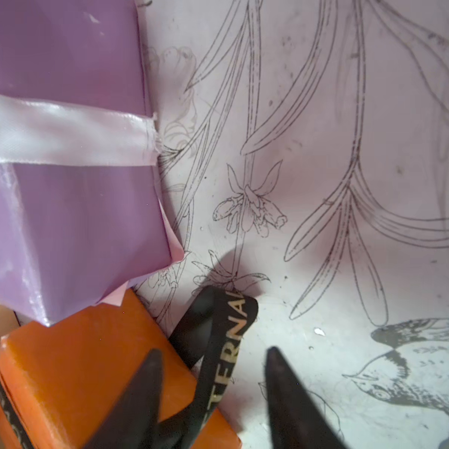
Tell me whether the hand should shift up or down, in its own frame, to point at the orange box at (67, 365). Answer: down
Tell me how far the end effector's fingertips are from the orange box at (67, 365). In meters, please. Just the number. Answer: 0.097
